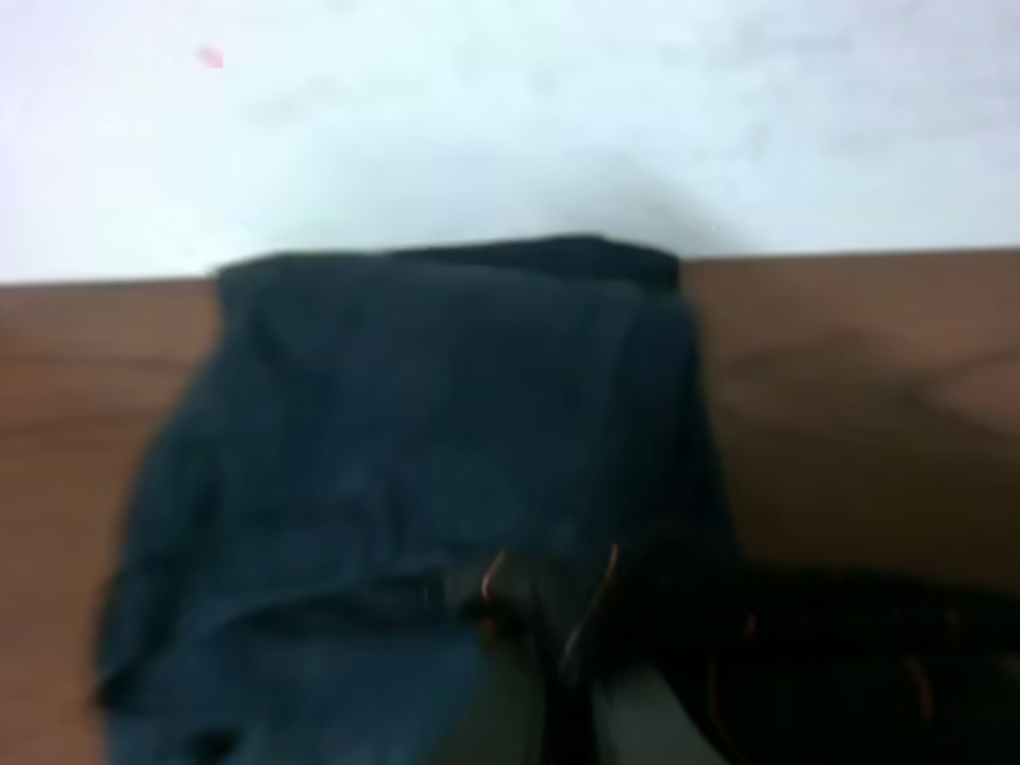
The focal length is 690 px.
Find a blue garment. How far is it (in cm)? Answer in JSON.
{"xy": [438, 415], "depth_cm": 33.6}
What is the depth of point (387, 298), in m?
0.352
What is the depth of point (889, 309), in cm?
39.8
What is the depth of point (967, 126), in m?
0.343
